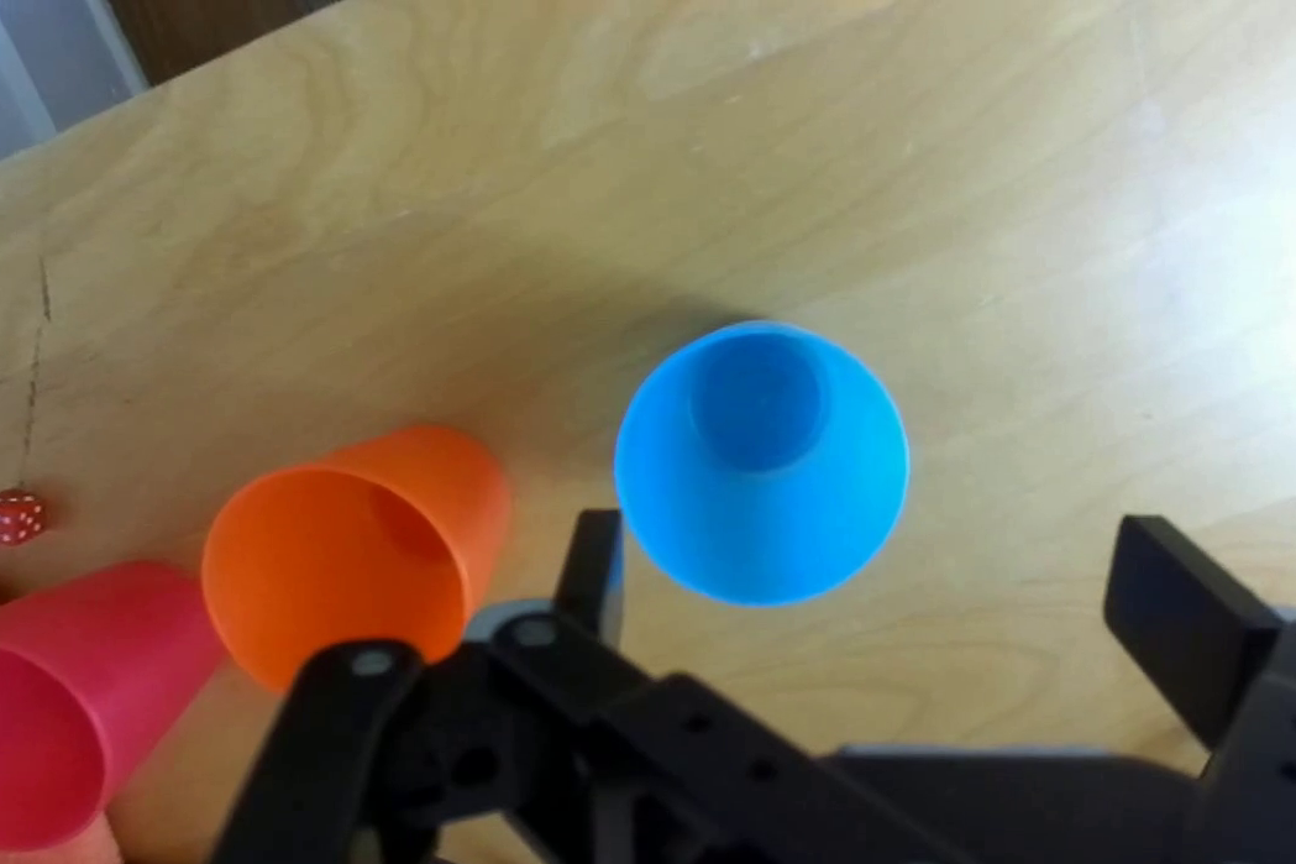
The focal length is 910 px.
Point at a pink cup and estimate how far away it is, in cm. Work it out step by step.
Pixel: (132, 668)
Edge pixels: (13, 603), (95, 817)
Span in the image = √((95 − 13)² + (817 − 603)²) = 229 px
Physical span ≈ 7.3 cm
Depth = focal length × physical span ÷ span in the image = 910 × 7.3 ÷ 229 = 29.0 cm
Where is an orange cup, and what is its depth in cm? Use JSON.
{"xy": [330, 569], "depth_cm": 29.7}
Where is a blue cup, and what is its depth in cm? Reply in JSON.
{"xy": [762, 519], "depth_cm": 28.5}
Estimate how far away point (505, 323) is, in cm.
31.6
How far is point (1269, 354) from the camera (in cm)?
30.0
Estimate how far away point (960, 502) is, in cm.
32.3
